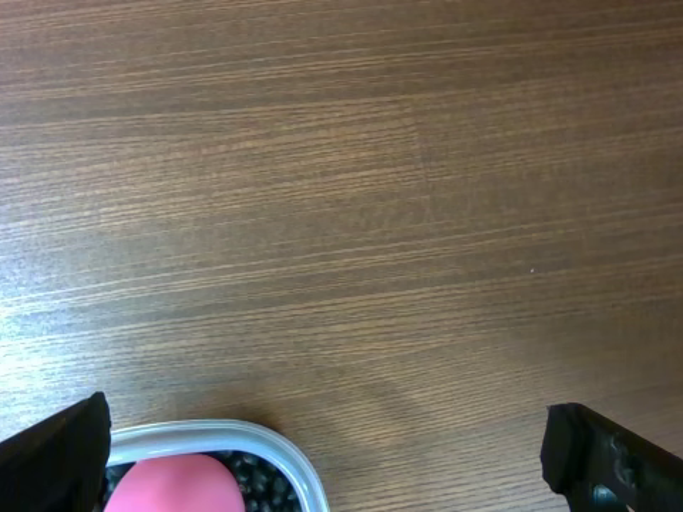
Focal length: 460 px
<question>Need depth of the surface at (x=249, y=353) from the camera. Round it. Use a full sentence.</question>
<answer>The surface at (x=249, y=353) sits 0.27 metres from the camera.</answer>
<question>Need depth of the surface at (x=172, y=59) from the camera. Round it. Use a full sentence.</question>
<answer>The surface at (x=172, y=59) sits 0.28 metres from the camera.</answer>
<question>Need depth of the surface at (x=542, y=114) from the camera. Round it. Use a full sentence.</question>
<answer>The surface at (x=542, y=114) sits 0.29 metres from the camera.</answer>
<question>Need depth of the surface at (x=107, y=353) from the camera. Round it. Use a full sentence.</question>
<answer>The surface at (x=107, y=353) sits 0.27 metres from the camera.</answer>
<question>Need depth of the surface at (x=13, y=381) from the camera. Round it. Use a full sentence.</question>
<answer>The surface at (x=13, y=381) sits 0.26 metres from the camera.</answer>
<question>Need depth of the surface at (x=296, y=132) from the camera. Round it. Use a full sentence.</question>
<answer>The surface at (x=296, y=132) sits 0.28 metres from the camera.</answer>
